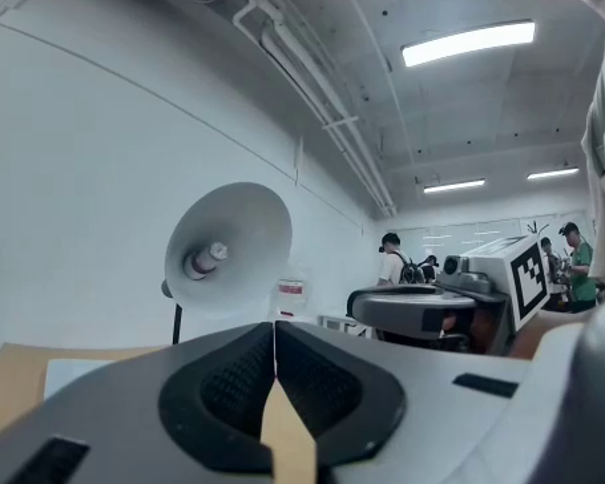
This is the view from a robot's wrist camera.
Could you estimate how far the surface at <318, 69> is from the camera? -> 128 centimeters
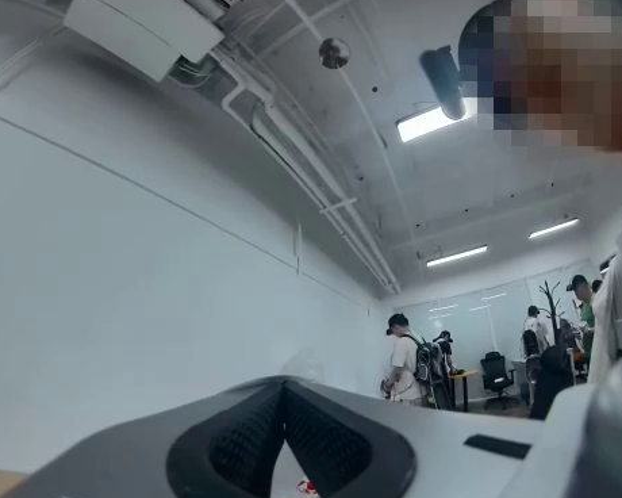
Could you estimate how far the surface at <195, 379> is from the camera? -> 79 centimeters
